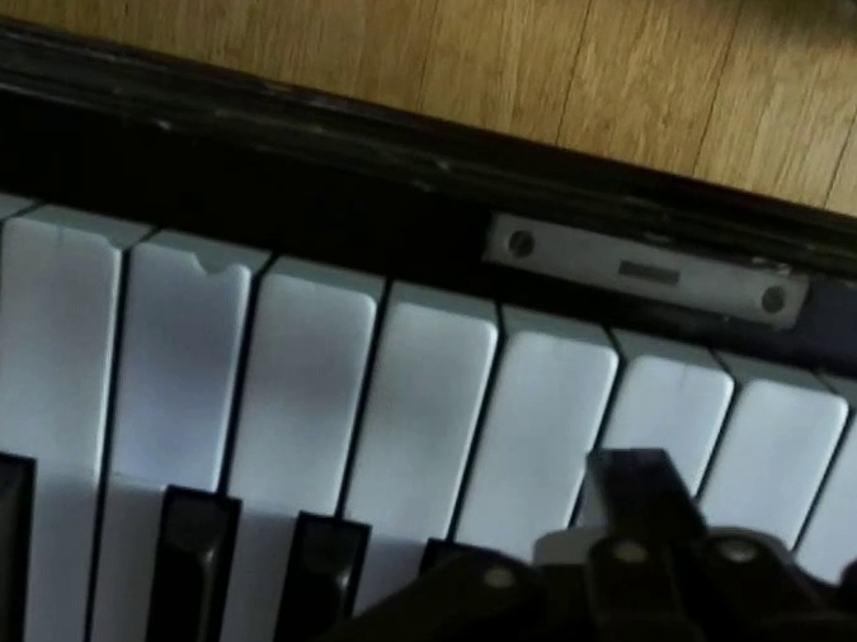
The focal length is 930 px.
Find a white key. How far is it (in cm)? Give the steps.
Position in the image: (668, 393)
Opposite edges: (613, 400), (722, 426)
Size in pixels = √((722 - 613)² + (426 - 400)²) = 112 px
Real size ≈ 2.2 cm
Distance from the camera = focal length × real size / size in pixels = 930 × 2.2 / 112 = 18.3 cm
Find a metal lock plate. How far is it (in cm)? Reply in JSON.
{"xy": [644, 268], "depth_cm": 19.4}
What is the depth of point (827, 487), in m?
0.190
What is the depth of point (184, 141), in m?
0.184
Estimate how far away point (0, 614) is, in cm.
19.1
